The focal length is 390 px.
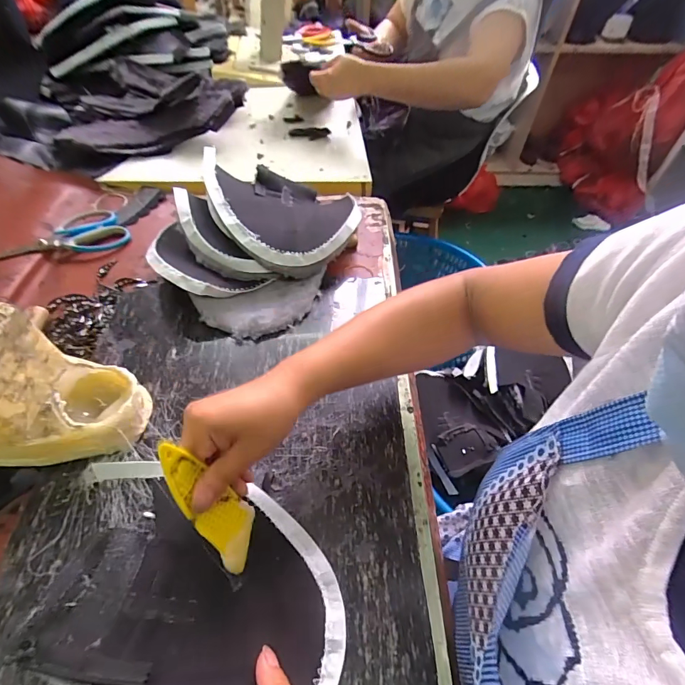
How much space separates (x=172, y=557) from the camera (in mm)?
296

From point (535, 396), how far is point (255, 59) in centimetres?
109.6

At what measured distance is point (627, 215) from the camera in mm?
2044

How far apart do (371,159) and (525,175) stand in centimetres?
151.7

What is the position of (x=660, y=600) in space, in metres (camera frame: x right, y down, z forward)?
(0.139, 0.114, 0.170)

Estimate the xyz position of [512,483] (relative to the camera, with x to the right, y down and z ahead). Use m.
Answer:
(0.110, 0.093, 0.254)

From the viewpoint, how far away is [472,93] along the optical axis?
0.827m

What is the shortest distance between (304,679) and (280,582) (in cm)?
6.6

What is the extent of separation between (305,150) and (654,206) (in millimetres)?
1840

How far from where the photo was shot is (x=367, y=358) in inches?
13.32

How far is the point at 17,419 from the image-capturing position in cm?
32.9

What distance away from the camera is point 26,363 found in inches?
13.29

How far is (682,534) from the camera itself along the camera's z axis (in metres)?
0.173

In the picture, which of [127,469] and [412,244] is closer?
[127,469]

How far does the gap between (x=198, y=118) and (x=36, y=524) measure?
0.734 m

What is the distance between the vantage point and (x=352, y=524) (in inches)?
13.32

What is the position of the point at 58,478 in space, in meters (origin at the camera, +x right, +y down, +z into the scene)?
(-0.272, 0.131, 0.350)

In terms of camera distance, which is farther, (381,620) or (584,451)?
(381,620)

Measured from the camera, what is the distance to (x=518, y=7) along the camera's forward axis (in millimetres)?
793

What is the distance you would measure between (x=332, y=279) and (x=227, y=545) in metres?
0.366

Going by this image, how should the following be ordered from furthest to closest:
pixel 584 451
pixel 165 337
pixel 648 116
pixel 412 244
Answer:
pixel 648 116 > pixel 412 244 > pixel 165 337 > pixel 584 451

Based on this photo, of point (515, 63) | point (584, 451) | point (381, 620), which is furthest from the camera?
point (515, 63)

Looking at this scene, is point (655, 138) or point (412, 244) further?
point (655, 138)
